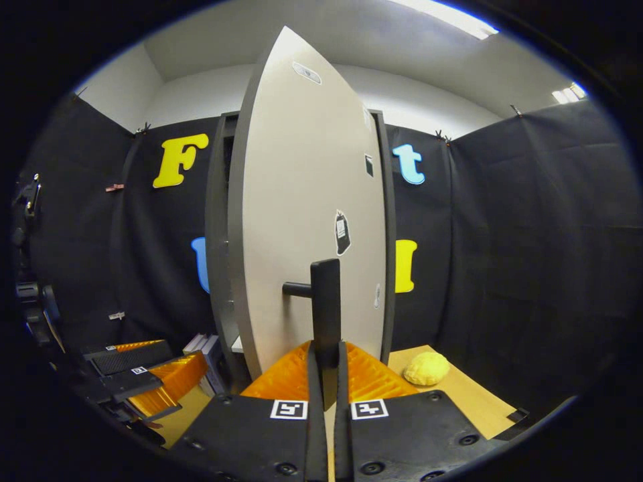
(1) Which is at a greater distance from the camera, the door located at <306, 221> or the spot at pixel <378, 373>?
Solution: The door located at <306, 221>.
(2) Between the spot at pixel <510, 260> and the spot at pixel <443, 104>, which is further from where the shot was taken?
Solution: The spot at pixel <443, 104>.
(3) If I'm looking through this camera, how far away is the spot at pixel <441, 130>?
Solution: 40.6in.
(4) If you stretched a string from the door located at <306, 221> straight to the spot at pixel <435, 346>, how long would it be?
Solution: 49.8in.
(5) distance camera the spot at pixel <443, 235>
Solution: 38.0in.
(6) Distance from camera to the spot at pixel <435, 346>: does it exceed 20in?
Solution: Yes.
(7) For this image, determine the depth of the spot at pixel <410, 110>.
Solution: 40.2in.
